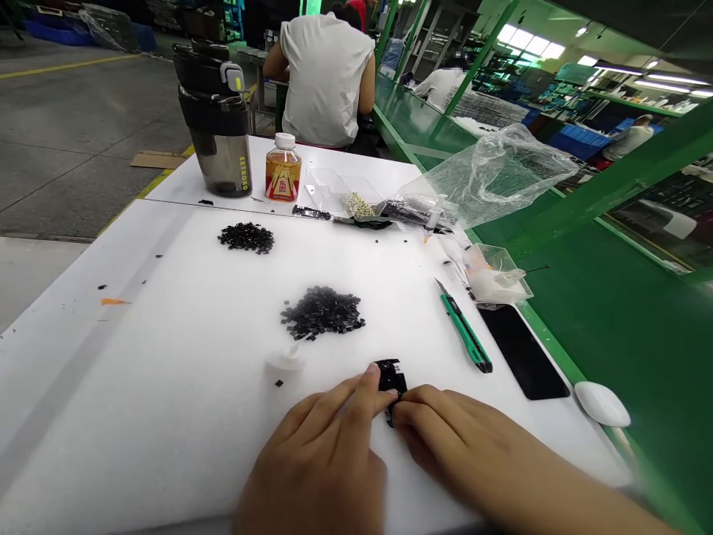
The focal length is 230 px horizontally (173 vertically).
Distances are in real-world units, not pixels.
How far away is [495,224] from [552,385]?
496mm

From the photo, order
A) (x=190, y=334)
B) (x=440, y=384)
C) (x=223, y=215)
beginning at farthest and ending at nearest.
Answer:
1. (x=223, y=215)
2. (x=440, y=384)
3. (x=190, y=334)

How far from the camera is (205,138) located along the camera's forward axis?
322 millimetres

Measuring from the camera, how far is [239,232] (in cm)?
31.6

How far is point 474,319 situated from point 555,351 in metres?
0.156

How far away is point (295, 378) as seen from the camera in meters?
0.213

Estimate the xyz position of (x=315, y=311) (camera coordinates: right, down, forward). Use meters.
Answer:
(-0.048, 0.066, 0.262)

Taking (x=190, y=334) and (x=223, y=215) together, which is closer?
(x=190, y=334)

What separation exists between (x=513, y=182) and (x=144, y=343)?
1.865ft

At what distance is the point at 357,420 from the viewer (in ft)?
0.517

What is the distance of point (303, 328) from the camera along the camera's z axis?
0.246 m

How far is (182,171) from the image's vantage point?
1.418 feet

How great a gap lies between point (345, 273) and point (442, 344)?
16.4 centimetres

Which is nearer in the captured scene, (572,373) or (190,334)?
(190,334)

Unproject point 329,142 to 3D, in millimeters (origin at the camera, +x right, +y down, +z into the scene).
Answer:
(-146, -893, 1231)

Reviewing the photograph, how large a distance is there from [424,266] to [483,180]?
17.0 centimetres

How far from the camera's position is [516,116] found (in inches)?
67.09

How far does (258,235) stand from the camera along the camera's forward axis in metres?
0.322

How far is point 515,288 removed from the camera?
360mm

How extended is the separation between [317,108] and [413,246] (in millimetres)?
1196

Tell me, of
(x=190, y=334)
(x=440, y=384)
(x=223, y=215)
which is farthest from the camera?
(x=223, y=215)

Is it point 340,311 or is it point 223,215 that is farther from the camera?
point 223,215

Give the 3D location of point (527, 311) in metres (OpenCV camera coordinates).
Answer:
(0.287, 0.099, 0.406)
